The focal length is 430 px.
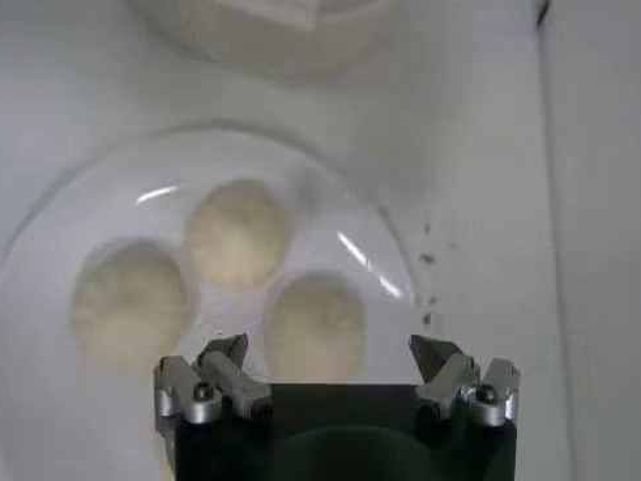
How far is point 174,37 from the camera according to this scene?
36.1cm

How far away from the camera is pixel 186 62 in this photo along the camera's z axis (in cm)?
36.0

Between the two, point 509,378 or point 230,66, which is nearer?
point 509,378

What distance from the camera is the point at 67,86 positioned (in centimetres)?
33.3

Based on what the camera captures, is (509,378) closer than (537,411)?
Yes

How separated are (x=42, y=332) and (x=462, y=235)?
1.151ft

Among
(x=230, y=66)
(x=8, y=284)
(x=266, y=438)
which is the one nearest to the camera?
(x=266, y=438)

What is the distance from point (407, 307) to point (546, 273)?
0.508 ft

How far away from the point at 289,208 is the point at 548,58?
0.335 m

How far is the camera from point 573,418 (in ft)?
1.312

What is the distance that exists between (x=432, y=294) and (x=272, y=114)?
0.212 metres

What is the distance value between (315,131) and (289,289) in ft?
0.464

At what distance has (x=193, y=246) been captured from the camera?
1.091 feet

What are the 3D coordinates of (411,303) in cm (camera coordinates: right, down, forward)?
(7.7, 5.4, 36.5)

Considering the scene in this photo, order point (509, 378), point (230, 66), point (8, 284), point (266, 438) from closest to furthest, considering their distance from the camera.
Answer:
1. point (266, 438)
2. point (509, 378)
3. point (8, 284)
4. point (230, 66)

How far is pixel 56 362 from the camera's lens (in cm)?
29.5

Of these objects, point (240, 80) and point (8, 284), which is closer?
point (8, 284)

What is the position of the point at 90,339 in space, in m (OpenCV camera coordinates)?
(-0.167, 0.071, 0.304)

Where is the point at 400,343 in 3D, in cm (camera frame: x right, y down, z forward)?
(6.6, 8.6, 35.9)

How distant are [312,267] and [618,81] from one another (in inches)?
13.38

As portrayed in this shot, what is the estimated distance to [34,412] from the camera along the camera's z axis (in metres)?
0.289

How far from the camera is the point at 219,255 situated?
1.106ft

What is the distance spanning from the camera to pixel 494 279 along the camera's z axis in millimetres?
401
